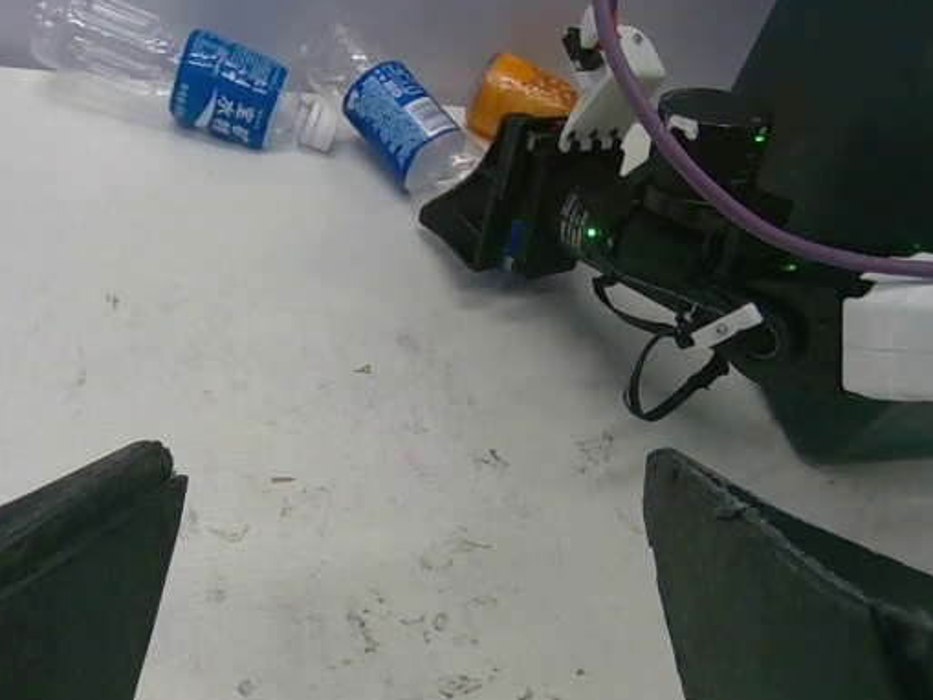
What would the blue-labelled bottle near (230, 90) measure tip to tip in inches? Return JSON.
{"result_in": 8.3}

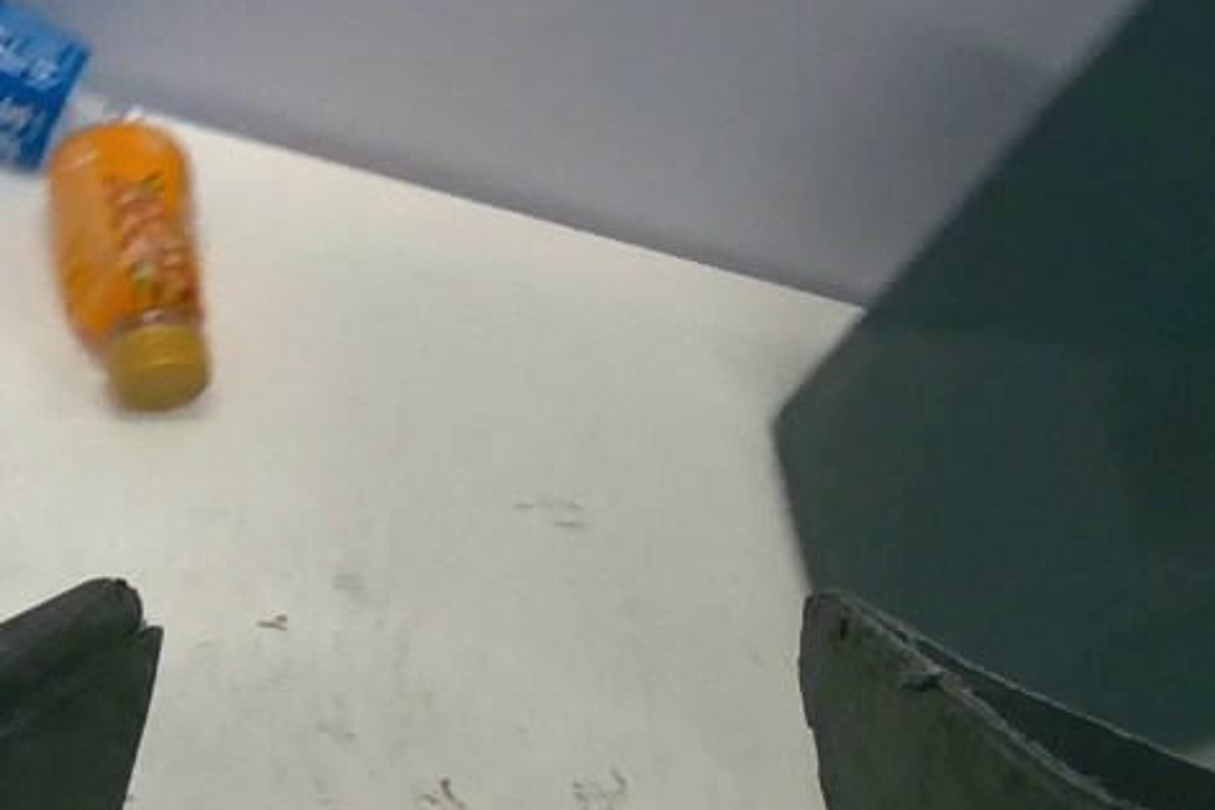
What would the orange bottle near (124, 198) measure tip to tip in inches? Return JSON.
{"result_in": 4.8}

